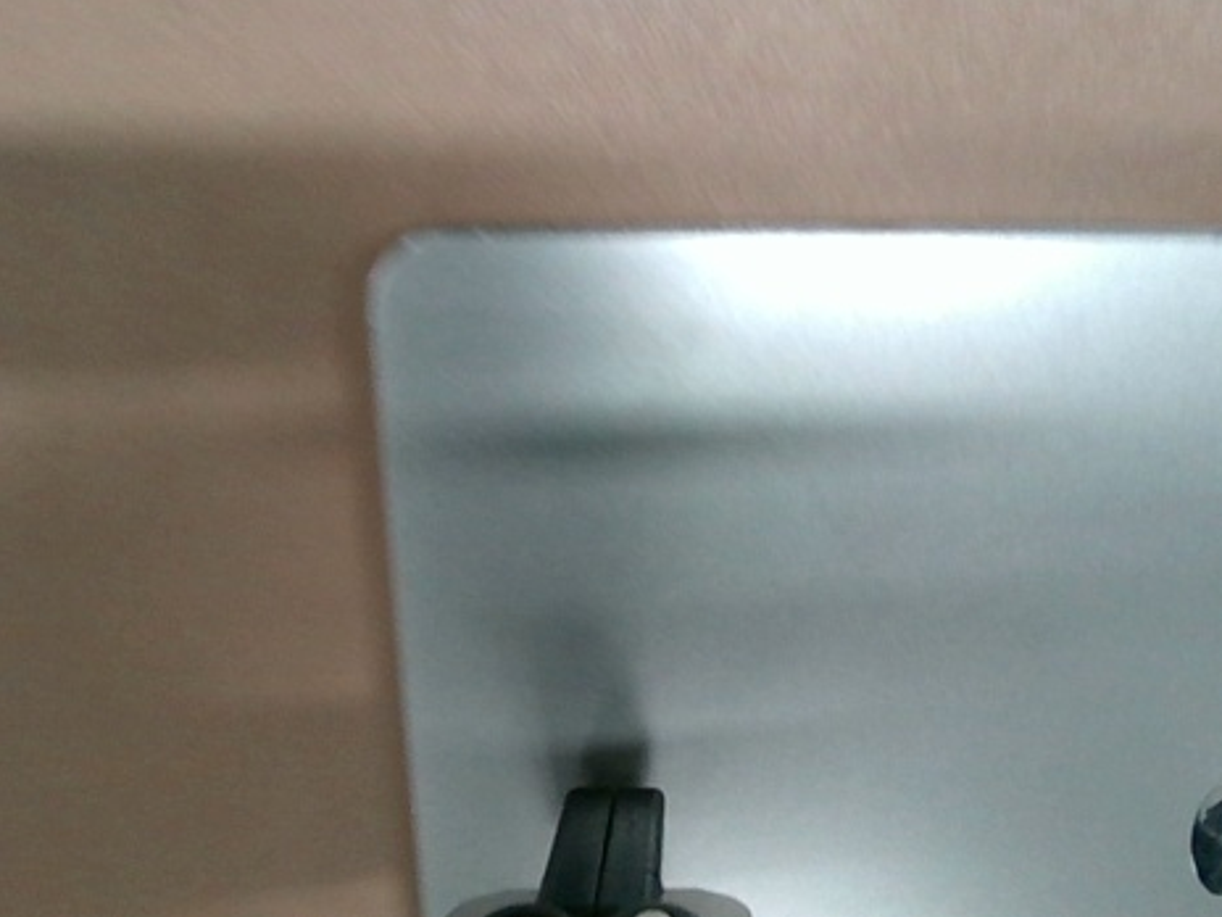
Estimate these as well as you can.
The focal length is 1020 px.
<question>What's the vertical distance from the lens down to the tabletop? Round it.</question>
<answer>14cm</answer>
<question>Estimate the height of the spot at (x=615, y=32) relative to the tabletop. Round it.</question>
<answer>0cm</answer>
